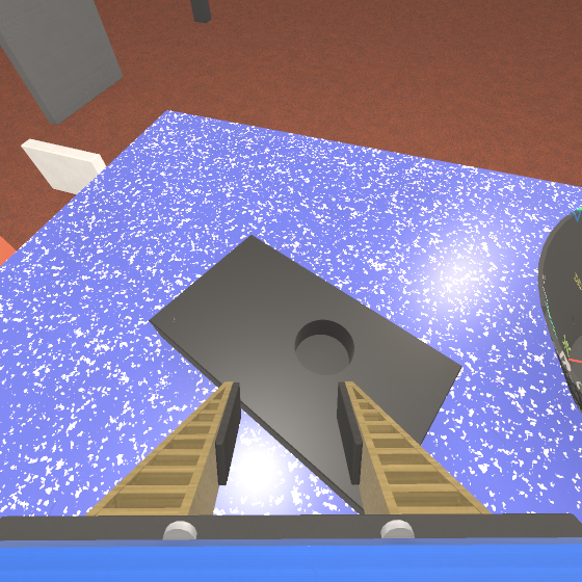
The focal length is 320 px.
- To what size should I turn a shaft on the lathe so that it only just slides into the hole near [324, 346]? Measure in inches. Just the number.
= 1.0
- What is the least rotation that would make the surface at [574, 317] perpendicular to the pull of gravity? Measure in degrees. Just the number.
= 51
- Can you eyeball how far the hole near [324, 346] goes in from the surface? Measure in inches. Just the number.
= 0.6
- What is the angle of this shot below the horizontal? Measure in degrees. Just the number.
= 56
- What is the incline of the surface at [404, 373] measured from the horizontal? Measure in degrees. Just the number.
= 0
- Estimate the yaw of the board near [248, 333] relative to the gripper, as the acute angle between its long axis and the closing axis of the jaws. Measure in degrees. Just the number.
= 39
